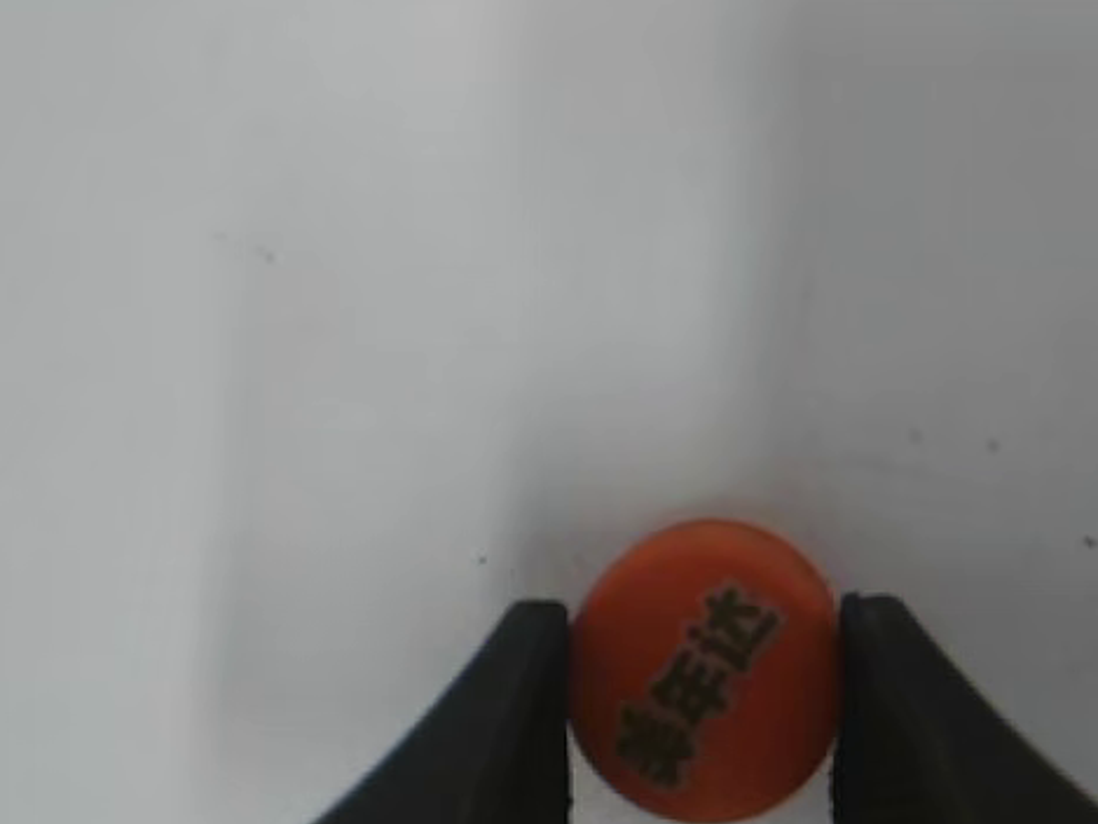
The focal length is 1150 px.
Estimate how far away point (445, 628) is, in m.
0.128
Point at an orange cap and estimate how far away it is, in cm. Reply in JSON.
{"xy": [705, 635], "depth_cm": 11.1}
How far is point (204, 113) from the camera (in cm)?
12.7
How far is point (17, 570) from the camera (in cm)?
13.0
